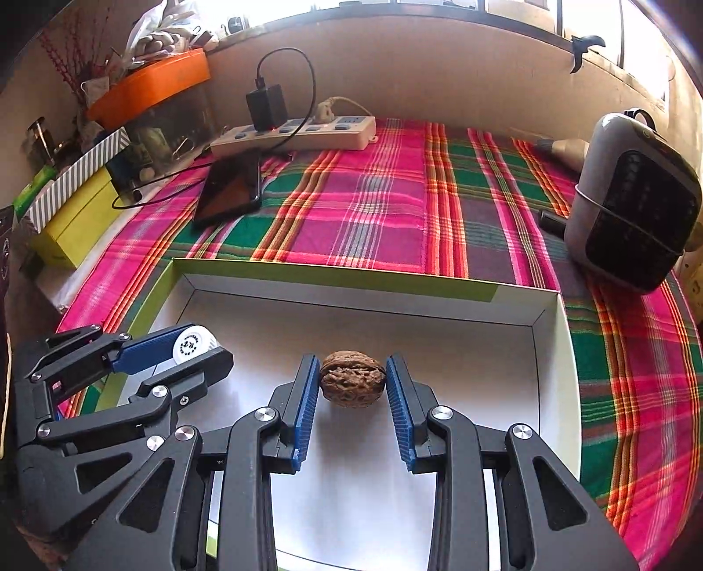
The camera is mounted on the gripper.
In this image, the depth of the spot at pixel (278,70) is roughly thirty-five centimetres.
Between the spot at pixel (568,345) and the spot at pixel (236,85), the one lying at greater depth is the spot at pixel (236,85).
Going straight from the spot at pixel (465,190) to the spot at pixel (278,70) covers forty centimetres.
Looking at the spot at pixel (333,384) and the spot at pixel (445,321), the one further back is the spot at pixel (445,321).
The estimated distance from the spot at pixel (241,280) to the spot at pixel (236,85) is forty-eight centimetres.
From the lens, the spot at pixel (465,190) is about twenty-three centimetres away.
